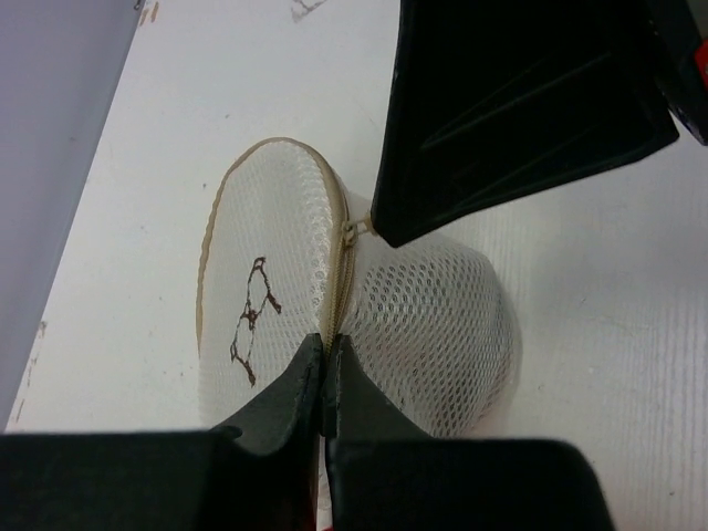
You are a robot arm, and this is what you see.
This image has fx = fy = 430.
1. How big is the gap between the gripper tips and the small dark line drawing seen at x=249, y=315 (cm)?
7cm
